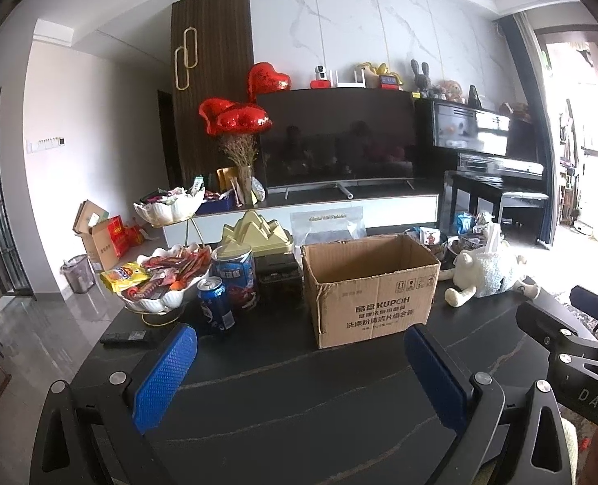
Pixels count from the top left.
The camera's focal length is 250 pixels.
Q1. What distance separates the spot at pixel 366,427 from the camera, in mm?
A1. 278 millimeters

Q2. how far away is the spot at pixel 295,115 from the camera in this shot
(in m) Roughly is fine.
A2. 1.60 meters

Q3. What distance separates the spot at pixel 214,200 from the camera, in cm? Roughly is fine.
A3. 155 centimeters

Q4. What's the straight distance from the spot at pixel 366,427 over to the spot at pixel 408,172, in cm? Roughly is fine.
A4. 189 centimeters

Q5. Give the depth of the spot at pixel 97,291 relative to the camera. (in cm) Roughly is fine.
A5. 150 centimeters

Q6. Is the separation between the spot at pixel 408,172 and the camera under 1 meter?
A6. no

